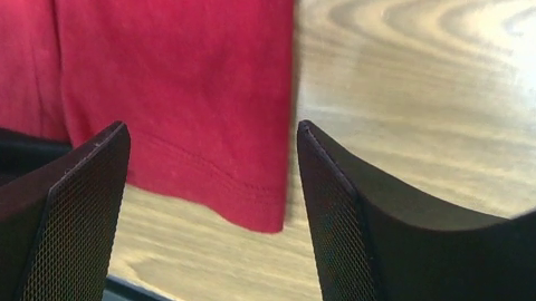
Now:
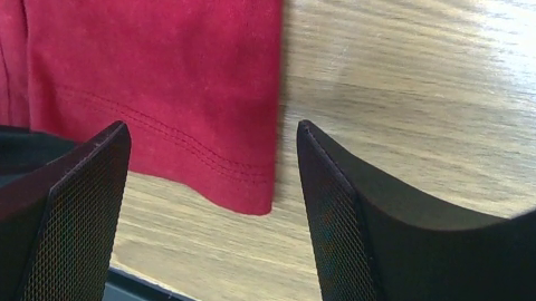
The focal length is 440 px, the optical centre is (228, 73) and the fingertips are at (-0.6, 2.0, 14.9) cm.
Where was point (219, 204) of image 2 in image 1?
[235, 223]
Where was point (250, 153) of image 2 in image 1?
[264, 176]
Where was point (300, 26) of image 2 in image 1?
[309, 65]
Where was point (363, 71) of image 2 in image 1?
[364, 105]
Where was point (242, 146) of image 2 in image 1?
[257, 170]
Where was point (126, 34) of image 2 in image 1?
[153, 70]
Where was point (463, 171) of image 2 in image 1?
[455, 193]
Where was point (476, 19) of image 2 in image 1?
[461, 60]
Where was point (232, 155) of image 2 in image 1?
[248, 178]
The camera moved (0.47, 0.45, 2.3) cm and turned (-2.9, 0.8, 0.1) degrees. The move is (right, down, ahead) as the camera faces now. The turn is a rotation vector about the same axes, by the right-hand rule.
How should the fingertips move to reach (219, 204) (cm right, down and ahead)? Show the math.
Same point in image 1: (235, 223)
Lens distortion: small
Without the rotation = (235, 223) rotated by (2.9, -0.8, -0.1) degrees = (229, 199)
Disparity in x = 229 - 219 = 10 px
Pixels from centre = 229 - 228 = 1 px
Depth = (focal length × move right - pixels from centre × move ahead) / disparity = (440 × 0.47 - 1 × 2.3) / 10 = (206.8 - 2.3) / 10 = 204.5 / 10 = 20.4 cm
Right of the camera = (x - centre x) × depth / focal length = (219 - 228) × 20.4 / 440 = -0.4 cm
Down from the camera = (y - centre y) × depth / focal length = (204 - 73) × 20.4 / 440 = 6.1 cm
From the fingertips = (right, down, depth) - fingertips = (-0.4, 6.1, 20.4) - (-0.6, 2.0, 14.9) = (0.2, 4.1, 5.5) cm
Is that point where the fingertips would close? no
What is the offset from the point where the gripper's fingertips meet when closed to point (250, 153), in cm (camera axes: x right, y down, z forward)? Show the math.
Same point in image 1: (264, 176)
Lens distortion: small
Without the rotation = (264, 176) rotated by (2.9, -0.8, -0.1) degrees = (258, 153)
Disparity in x = 258 - 250 = 8 px, too small to triangulate
Depth by eye ≈ 18.7 cm
Right of the camera = (x - centre x) × depth / focal length = (250 - 228) × 18.7 / 440 = 0.9 cm
Down from the camera = (y - centre y) × depth / focal length = (153 - 73) × 18.7 / 440 = 3.4 cm
From the fingertips = (right, down, depth) - fingertips = (0.9, 3.4, 18.7) - (-0.6, 2.0, 14.9) = (1.5, 1.4, 3.8) cm
Is that point where the fingertips would close? no
